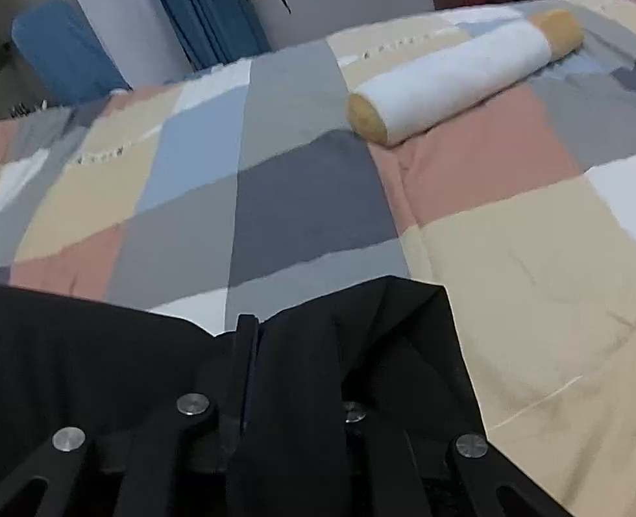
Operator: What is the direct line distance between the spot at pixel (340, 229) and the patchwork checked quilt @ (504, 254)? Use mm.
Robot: approx. 151 mm
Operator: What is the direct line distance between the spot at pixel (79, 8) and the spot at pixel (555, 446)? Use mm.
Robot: approx. 1646 mm
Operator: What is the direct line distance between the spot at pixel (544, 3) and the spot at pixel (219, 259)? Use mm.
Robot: approx. 844 mm
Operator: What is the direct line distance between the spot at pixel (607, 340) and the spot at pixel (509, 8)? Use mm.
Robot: approx. 735 mm
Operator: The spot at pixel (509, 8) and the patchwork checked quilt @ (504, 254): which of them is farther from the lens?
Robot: the spot at pixel (509, 8)
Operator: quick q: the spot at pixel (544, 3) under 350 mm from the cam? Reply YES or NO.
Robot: NO
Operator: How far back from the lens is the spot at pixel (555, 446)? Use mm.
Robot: approx. 196 mm
